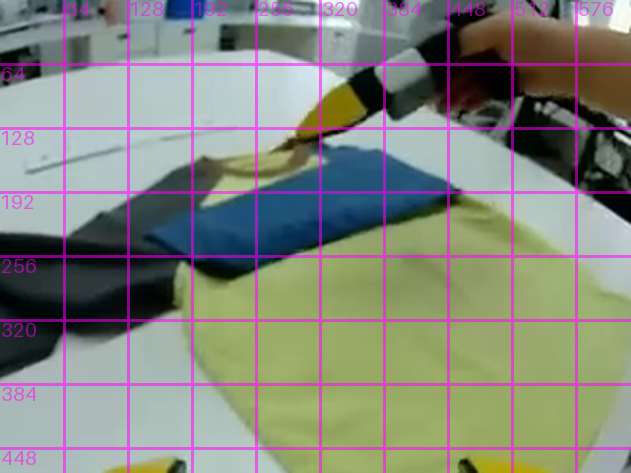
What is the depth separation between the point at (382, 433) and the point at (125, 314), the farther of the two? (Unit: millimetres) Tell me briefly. About 44 millimeters further away.
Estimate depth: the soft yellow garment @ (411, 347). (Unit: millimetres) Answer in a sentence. It's roughly 251 millimeters from the lens.
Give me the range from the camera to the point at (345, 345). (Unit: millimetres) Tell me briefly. Estimated at 245 millimeters.
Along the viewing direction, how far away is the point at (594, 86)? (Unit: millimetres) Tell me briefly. Approximately 241 millimeters.
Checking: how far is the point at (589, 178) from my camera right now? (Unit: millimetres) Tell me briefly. 1659 millimeters from the camera.
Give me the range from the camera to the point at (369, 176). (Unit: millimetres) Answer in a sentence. The camera is 435 millimeters from the point at (369, 176).
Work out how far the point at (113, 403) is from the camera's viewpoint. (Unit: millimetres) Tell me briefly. Somewhere near 186 millimeters.
